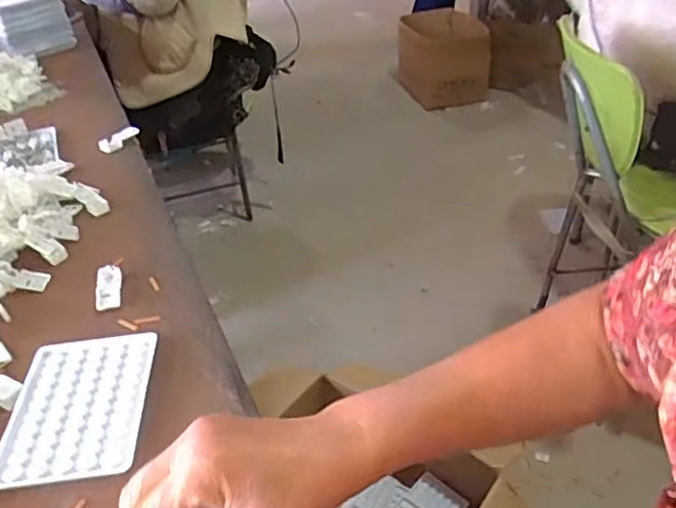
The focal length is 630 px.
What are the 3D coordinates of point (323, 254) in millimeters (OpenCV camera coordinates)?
(-49, 2, 2084)

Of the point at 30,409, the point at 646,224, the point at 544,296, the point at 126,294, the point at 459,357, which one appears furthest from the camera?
the point at 544,296

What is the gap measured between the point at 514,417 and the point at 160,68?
1.495 meters

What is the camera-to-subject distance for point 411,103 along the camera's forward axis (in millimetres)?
2778

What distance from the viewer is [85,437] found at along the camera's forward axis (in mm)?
433

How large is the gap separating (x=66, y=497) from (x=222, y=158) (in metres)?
2.056

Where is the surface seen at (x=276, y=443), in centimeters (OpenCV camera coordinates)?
(-3.1, 9.6, 31.8)

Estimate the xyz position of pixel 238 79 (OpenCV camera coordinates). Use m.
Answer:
(-0.277, -0.484, 1.749)

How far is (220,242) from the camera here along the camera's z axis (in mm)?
2052

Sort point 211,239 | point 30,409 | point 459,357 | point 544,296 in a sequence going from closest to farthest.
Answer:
point 459,357
point 30,409
point 544,296
point 211,239

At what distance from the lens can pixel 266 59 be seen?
75.78 inches

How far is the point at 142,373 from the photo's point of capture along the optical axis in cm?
47.9

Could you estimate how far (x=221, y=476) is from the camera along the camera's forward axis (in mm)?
297

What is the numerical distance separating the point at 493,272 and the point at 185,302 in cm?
145.5

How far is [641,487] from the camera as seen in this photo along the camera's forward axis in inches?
45.22

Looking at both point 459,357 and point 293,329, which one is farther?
point 293,329

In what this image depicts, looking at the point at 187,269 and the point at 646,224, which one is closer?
the point at 187,269

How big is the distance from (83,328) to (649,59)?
4.024 ft

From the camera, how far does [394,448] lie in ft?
1.079

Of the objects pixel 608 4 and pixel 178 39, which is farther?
pixel 178 39

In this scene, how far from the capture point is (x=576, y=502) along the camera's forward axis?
3.768 ft

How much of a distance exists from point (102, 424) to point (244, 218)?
66.88 inches

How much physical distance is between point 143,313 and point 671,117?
3.949 ft
